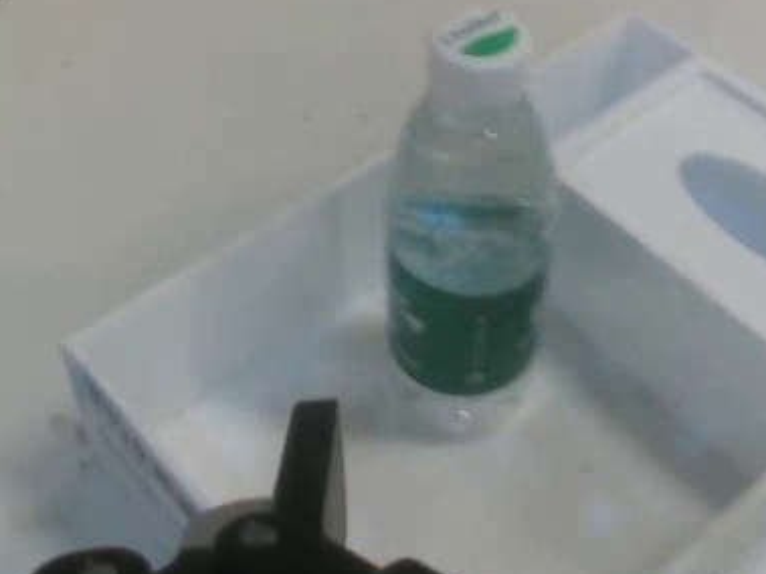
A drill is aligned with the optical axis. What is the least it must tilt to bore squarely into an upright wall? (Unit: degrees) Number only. 50
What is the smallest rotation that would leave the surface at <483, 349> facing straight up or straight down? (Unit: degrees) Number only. 90
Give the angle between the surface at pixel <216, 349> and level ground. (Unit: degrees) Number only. 88
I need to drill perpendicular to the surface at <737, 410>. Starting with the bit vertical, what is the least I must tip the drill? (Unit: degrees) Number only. 89
